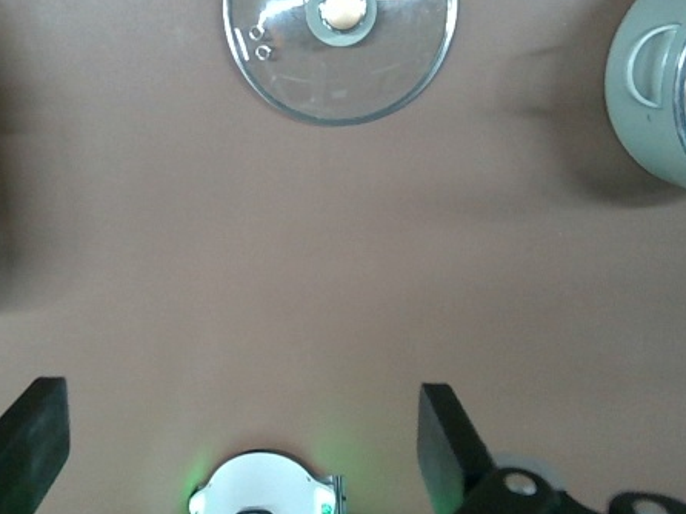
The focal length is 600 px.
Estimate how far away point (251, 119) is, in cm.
65.0
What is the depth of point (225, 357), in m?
0.719
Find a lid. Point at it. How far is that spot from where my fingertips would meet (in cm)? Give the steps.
Where the fingertips would meet: at (244, 415), depth ≈ 16.4 cm
Lid: at (340, 2), depth ≈ 56.8 cm
Ahead = object depth - fingertip depth = 56.8 - 16.4 = 40.4 cm
Right of the fingertips ≈ 6.7 cm
Down from the fingertips ≈ -24.1 cm
Total distance = √(ahead² + right² + down²) = √(40.4² + 6.7² + (-24.1)²) = 47.5 cm
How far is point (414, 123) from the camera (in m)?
0.649
